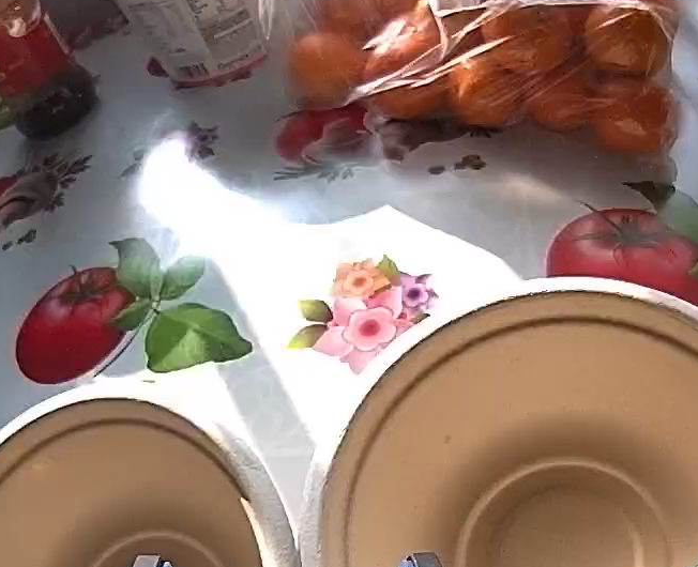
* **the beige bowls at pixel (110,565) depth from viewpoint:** 0.20m.
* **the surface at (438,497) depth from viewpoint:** 0.18m.
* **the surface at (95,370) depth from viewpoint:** 0.27m.
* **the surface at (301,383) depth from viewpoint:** 0.24m.
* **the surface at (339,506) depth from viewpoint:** 0.15m.
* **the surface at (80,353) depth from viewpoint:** 0.28m.
